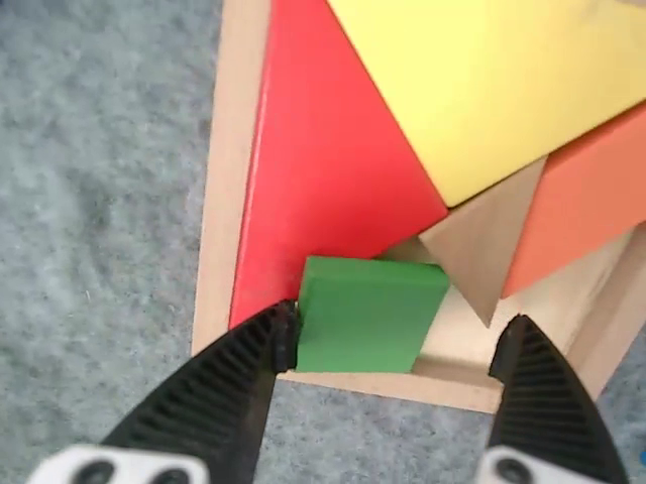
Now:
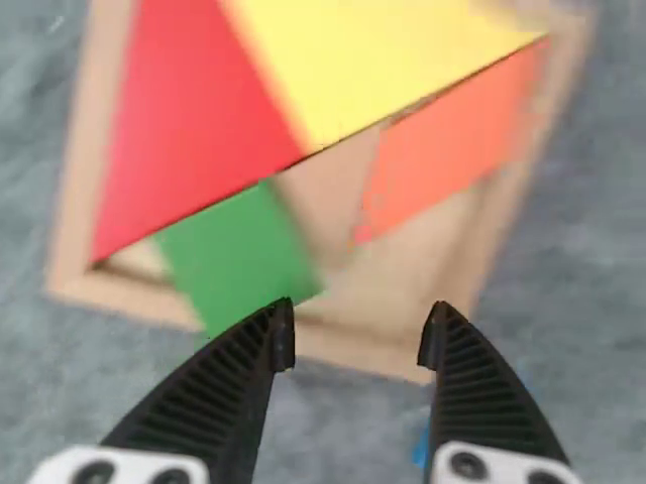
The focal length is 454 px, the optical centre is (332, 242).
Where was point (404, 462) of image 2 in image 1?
[630, 465]
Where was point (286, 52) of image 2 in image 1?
[445, 108]
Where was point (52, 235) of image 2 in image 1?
hidden
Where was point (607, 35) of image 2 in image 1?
out of view
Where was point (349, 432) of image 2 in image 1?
hidden
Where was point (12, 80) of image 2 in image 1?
[181, 206]
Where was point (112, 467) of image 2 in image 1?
on the gripper
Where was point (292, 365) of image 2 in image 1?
on the gripper
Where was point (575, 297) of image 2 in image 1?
out of view
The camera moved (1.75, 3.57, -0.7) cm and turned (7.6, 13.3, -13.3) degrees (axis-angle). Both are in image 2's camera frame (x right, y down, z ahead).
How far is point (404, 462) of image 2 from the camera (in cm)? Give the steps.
Same point in image 1: (630, 465)
Lens distortion: small
Without the rotation = (630, 465) rotated by (-7.6, -13.3, 13.3) degrees = (453, 567)
Parallax in y = 567 - 462 = 105 px
Pixels from centre = 567 - 242 = 325 px
Depth = (focal length * move down - pixels from centre * move ahead) / parallax = (454 * 3.57 - 325 * (-0.7)) / 105 = (1620.78 - (-227.5)) / 105 = 1848.28 / 105 = 17.6 cm
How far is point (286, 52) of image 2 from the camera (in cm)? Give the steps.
Same point in image 1: (445, 108)
Lens distortion: small
Without the rotation = (445, 108) rotated by (-7.6, -13.3, 13.3) degrees = (356, 190)
Parallax in y = 190 - 52 = 138 px
Pixels from centre = 190 - 242 = -52 px
Depth = (focal length * move down - pixels from centre * move ahead) / parallax = (454 * 3.57 - (-52) * (-0.7)) / 138 = (1620.78 - 36.4) / 138 = 1584.38 / 138 = 11.5 cm
